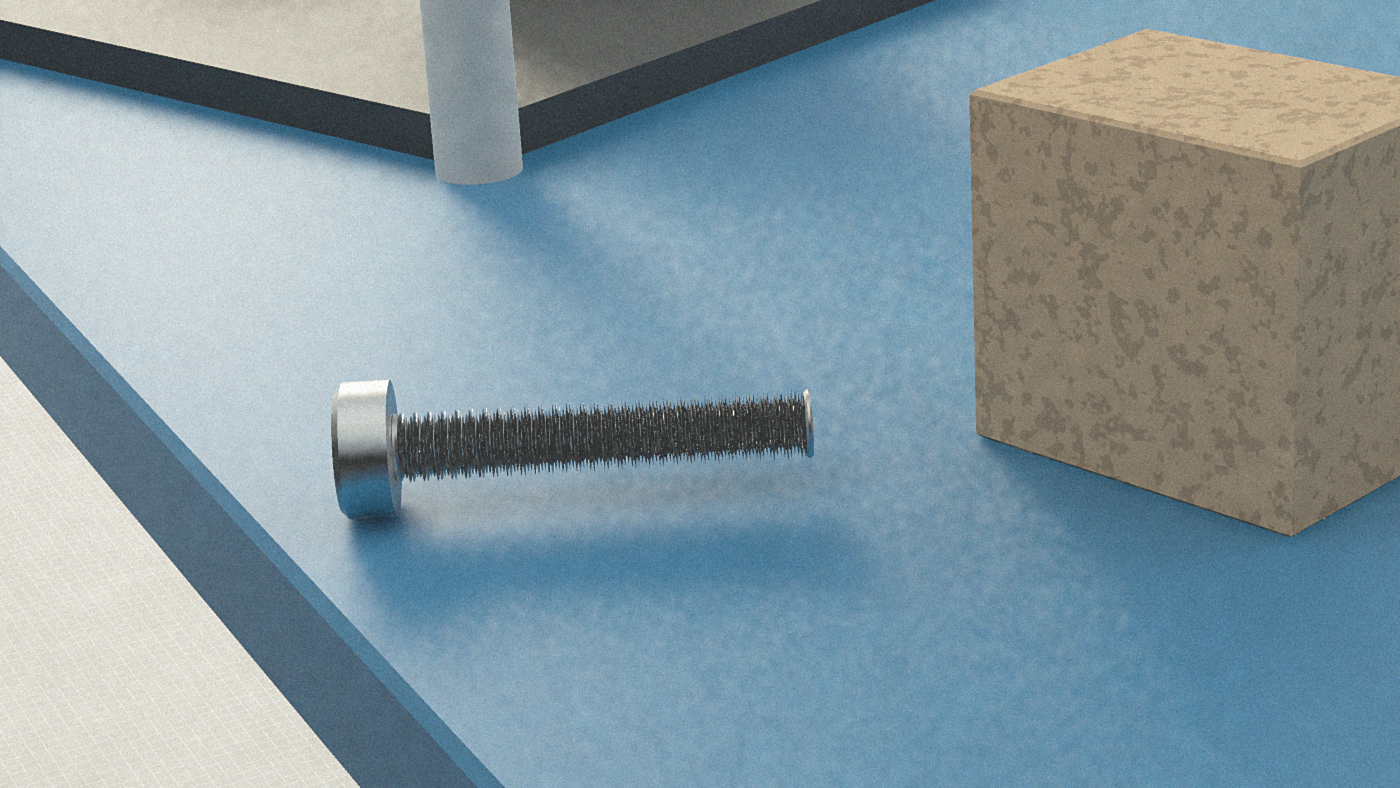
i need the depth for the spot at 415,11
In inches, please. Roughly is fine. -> Around 30 inches
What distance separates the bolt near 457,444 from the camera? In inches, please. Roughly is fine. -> Around 19 inches
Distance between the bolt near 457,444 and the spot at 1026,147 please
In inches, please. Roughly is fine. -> Around 4 inches
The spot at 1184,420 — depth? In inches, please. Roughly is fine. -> Around 18 inches
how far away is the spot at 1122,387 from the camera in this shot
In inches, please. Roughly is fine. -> Around 19 inches
